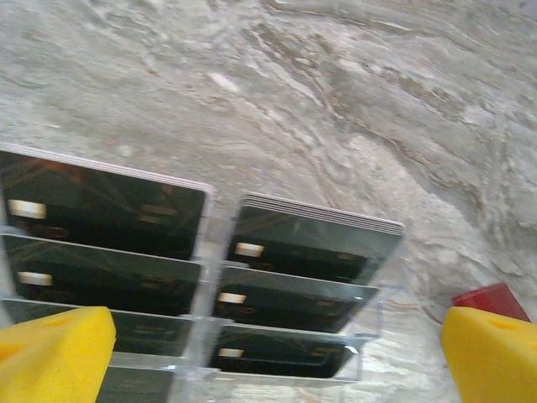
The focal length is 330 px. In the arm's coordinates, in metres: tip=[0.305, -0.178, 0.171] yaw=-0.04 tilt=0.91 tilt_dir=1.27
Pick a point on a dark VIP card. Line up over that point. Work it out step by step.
Dark VIP card: at (51, 270)
Spot straight below the gripper: (222, 336)
Gap right in the picture ~ -0.082 m
Gap up in the picture ~ 0.026 m
Picture right, in the arm's axes = (cos(yaw), sin(yaw)) = (cos(-0.04), sin(-0.04)) = (0.999, -0.040)
Picture up, in the arm's axes = (-sin(yaw), cos(yaw)) = (0.040, 0.999)
Move = gap right * picture right + gap up * picture up = -0.082 * (0.999, -0.040) + 0.026 * (0.040, 0.999) = (-0.081, 0.029) m
New position = tip + move = (0.305, -0.178) + (-0.081, 0.029) = (0.224, -0.149) m
Distance to move = sqrt((-0.081)**2 + 0.029**2) = 0.086 m
Already lined up (within 0.02 m)? 0.086 >= 0.02, so no
